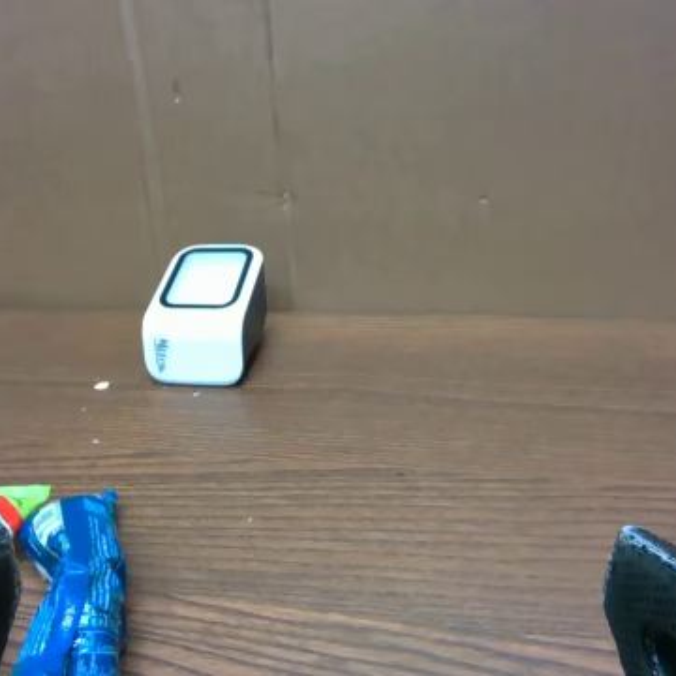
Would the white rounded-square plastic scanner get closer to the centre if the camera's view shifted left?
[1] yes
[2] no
1
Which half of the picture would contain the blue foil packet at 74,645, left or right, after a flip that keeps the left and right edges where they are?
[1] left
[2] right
1
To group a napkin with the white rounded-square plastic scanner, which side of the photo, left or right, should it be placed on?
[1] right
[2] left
2
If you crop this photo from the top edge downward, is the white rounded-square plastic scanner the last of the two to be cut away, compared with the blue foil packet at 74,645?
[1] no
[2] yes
1
